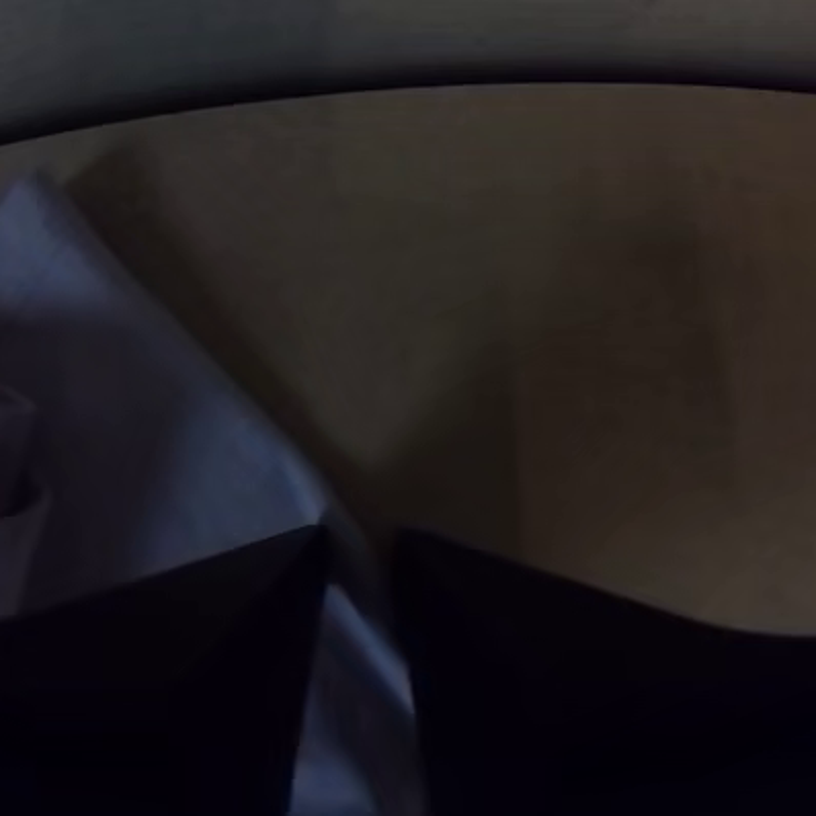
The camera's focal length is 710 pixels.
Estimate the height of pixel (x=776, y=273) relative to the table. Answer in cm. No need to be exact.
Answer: 0 cm
